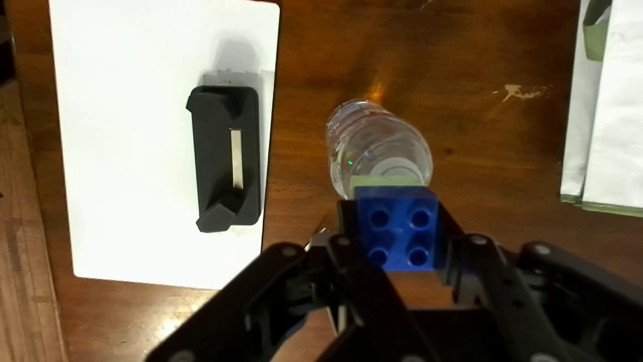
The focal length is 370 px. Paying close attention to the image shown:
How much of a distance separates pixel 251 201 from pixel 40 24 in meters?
0.25

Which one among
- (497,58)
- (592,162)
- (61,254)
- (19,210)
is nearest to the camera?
(592,162)

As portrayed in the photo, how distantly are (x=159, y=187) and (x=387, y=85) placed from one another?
0.25 m

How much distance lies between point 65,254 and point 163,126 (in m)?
0.19

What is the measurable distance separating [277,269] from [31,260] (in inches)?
62.31

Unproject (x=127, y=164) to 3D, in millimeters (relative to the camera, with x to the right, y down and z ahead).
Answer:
(-199, -20, 374)

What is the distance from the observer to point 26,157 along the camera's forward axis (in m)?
1.19

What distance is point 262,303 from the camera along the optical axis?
0.318ft

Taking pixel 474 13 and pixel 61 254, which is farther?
pixel 61 254

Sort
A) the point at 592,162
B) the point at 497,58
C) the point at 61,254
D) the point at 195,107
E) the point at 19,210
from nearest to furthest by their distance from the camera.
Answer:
the point at 195,107, the point at 592,162, the point at 497,58, the point at 61,254, the point at 19,210

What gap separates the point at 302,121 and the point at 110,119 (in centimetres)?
18.7

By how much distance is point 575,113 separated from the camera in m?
0.37

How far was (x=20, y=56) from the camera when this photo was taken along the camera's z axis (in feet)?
1.12

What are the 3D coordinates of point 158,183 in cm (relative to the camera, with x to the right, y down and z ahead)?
(-17.0, 0.0, 38.1)

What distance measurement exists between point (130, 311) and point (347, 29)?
1.284 feet

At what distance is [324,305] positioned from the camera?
0.12m

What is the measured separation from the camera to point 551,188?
1.313ft

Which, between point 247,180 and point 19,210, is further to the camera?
point 19,210

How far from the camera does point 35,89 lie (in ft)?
1.15

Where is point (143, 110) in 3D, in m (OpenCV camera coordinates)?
(-0.174, -0.071, 0.359)

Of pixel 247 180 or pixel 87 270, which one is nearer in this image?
pixel 247 180

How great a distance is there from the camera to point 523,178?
39.5 centimetres

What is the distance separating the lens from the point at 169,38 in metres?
0.34
